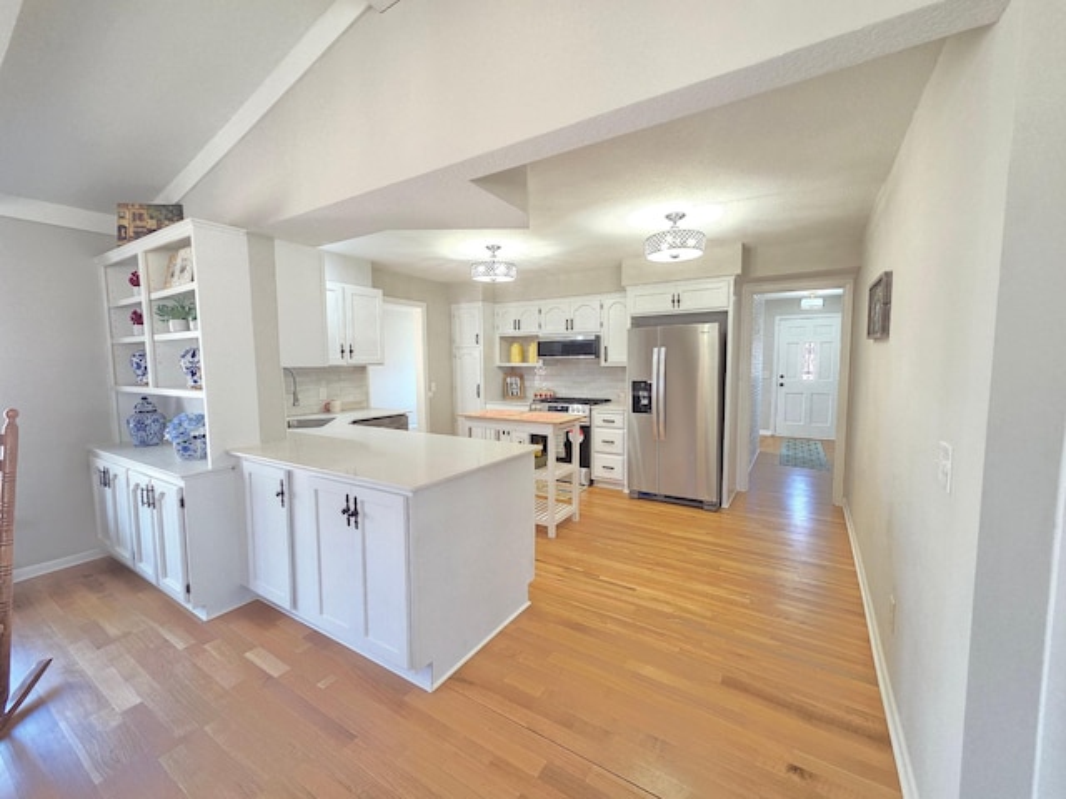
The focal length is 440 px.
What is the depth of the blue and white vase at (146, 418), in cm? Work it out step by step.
Endpoints: (145, 396), (145, 447)
Physical size ~ 33.7 cm
Size in the image = 447 - 396 = 51 px
Depth = focal length * physical size / size in the image = 440 * 33.7 / 51 = 290.7 cm
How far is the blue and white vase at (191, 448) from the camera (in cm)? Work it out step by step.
Endpoints: (173, 447), (206, 447)
Physical size ~ 19.2 cm
Size in the image = 206 - 173 = 33 px
Depth = focal length * physical size / size in the image = 440 * 19.2 / 33 = 256.0 cm
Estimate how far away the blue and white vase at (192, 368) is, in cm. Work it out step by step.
Endpoints: (188, 347), (194, 389)
Physical size ~ 23.6 cm
Size in the image = sqrt((194 - 188)**2 + (389 - 347)**2) = 42 px
Depth = focal length * physical size / size in the image = 440 * 23.6 / 42 = 247.2 cm
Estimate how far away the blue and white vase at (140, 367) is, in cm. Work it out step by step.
Endpoints: (136, 350), (142, 385)
Physical size ~ 23.9 cm
Size in the image = sqrt((142 - 136)**2 + (385 - 350)**2) = 36 px
Depth = focal length * physical size / size in the image = 440 * 23.9 / 36 = 292.1 cm
